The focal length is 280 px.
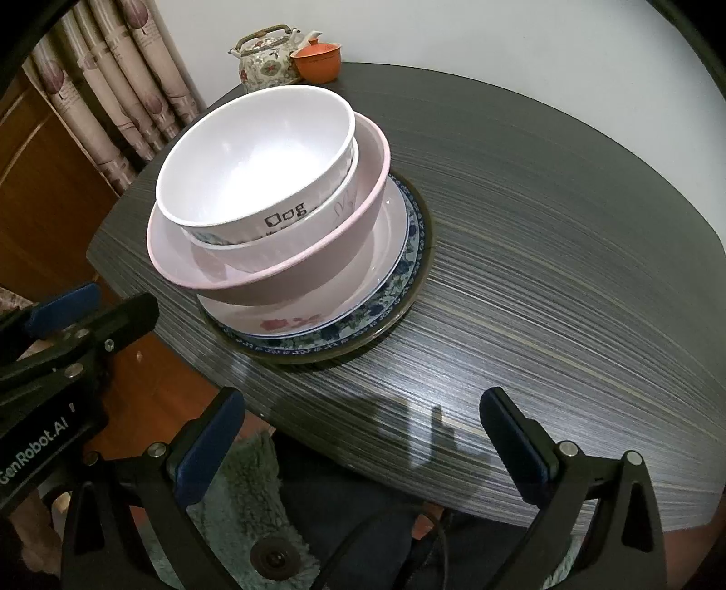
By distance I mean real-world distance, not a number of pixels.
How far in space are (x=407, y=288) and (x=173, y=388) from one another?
104.0 cm

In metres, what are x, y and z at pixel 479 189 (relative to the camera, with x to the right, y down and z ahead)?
(0.110, -0.114, 0.229)

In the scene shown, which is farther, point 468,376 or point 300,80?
point 300,80

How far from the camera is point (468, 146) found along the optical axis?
0.827 feet

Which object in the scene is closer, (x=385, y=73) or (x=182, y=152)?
(x=182, y=152)

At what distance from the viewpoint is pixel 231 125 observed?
0.134 m

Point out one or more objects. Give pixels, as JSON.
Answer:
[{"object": "wide pink bowl", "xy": [295, 277]}]

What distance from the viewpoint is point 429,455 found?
16.0 centimetres

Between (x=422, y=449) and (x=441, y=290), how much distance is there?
0.110 meters

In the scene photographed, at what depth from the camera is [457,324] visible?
187mm

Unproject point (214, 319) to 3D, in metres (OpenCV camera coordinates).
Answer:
(-0.098, 0.005, 0.170)

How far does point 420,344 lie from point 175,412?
3.346 ft

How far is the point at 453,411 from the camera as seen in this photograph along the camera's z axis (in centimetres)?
16.8

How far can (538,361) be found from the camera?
173 mm

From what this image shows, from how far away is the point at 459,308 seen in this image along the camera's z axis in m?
0.191

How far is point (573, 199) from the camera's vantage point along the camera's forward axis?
0.221m

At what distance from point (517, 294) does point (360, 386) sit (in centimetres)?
13.4
